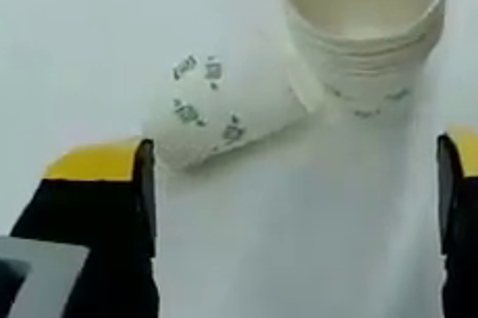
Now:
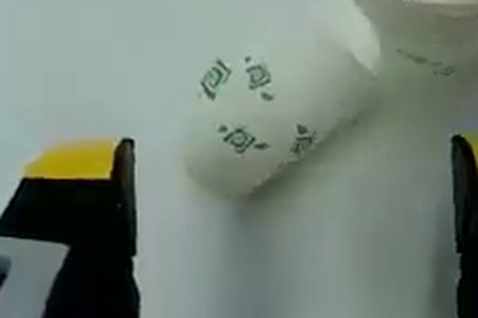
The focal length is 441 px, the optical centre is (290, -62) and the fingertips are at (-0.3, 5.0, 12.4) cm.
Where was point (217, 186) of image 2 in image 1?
[160, 148]
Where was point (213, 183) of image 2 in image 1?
[157, 145]
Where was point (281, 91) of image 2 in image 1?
[226, 86]
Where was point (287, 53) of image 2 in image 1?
[240, 58]
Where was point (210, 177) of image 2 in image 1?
[157, 139]
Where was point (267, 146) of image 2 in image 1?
[205, 124]
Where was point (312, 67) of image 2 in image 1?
[254, 75]
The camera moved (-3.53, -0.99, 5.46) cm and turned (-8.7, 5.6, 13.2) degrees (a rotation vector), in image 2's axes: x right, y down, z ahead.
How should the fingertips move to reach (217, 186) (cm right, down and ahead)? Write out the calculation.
Match in image 1: (160, 148)
Lens distortion: noticeable, but triangulation still works here
Without the rotation = (160, 148) rotated by (8.7, -5.6, -13.2) degrees = (165, 103)
Parallax in y = 103 − 186 = -83 px
Pixels from centre = 103 − (-62) = 165 px
Depth = (focal length × move down − pixels from centre × move ahead) ÷ parallax = (441 × (-0.99) − 165 × 5.46) ÷ (-83) = (-436.59 − 900.9) ÷ (-83) = -1337.49 ÷ (-83) = 16.1 cm
Right of the camera ≈ -3.0 cm
Down from the camera ≈ 10.3 cm
Offset = (right, down, depth) − fingertips = (-3.0, 10.3, 16.1) − (-0.3, 5.0, 12.4) = (-2.7, 5.3, 3.7) cm
Between the fingers? no
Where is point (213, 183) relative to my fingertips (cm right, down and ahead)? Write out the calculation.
Match in image 1: (157, 145)
Lens distortion: noticeable, but triangulation still works here
Without the rotation = (157, 145) rotated by (8.7, -5.6, -13.2) degrees = (161, 101)
Parallax in y = 101 − 183 = -82 px
Pixels from centre = 101 − (-62) = 163 px
Depth = (focal length × move down − pixels from centre × move ahead) ÷ parallax = (441 × (-0.99) − 163 × 5.46) ÷ (-82) = (-436.59 − 889.98) ÷ (-82) = -1326.57 ÷ (-82) = 16.2 cm
Right of the camera ≈ -3.2 cm
Down from the camera ≈ 10.3 cm
Offset = (right, down, depth) − fingertips = (-3.2, 10.3, 16.2) − (-0.3, 5.0, 12.4) = (-2.9, 5.3, 3.8) cm
Between the fingers? no
